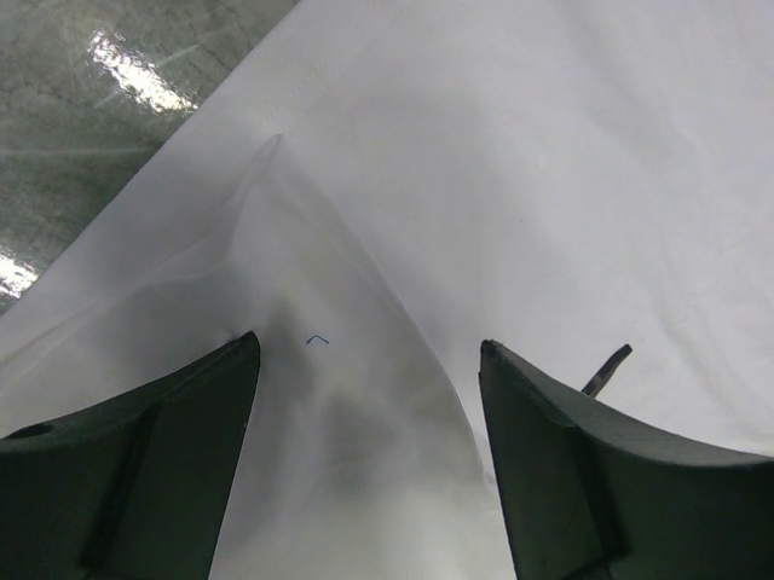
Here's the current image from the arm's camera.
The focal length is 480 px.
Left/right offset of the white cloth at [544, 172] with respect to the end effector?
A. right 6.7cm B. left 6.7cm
A
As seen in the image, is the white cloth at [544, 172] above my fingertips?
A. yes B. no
A
